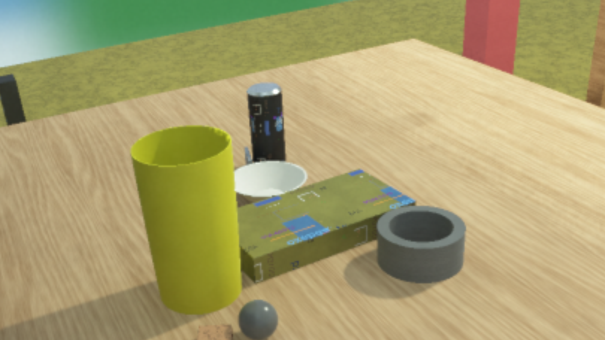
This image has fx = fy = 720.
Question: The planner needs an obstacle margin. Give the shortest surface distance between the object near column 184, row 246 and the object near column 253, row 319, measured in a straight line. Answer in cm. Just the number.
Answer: 4.6

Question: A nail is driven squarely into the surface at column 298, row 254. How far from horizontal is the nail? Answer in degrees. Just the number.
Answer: 0

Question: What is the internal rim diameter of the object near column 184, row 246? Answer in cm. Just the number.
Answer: 10.7

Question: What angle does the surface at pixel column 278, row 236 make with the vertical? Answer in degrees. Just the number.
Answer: 90

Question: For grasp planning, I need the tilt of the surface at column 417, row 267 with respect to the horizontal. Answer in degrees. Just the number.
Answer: 90

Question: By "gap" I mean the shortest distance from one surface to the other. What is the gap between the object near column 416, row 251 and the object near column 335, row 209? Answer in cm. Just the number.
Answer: 1.7

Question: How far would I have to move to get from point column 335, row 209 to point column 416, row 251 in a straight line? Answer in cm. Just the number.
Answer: 14.8

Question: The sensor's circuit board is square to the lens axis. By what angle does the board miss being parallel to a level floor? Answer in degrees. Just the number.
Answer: 65

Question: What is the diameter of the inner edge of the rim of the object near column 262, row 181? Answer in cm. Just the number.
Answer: 10.9

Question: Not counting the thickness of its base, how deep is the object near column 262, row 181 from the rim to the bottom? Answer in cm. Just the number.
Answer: 3.1

